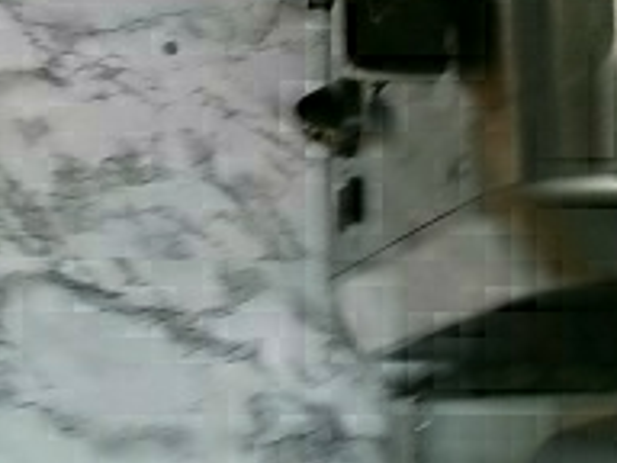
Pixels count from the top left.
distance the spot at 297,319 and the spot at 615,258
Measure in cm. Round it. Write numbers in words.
seventeen centimetres
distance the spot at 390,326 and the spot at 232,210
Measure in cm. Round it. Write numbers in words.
nine centimetres
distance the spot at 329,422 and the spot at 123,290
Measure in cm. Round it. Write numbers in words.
nine centimetres
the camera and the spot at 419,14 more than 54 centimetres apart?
no
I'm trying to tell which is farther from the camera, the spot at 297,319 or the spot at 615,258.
the spot at 297,319
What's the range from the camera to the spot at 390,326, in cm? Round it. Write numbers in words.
thirty-two centimetres
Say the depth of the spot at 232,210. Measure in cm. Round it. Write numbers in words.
thirty-nine centimetres
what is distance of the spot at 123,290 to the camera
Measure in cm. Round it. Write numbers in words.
thirty-seven centimetres
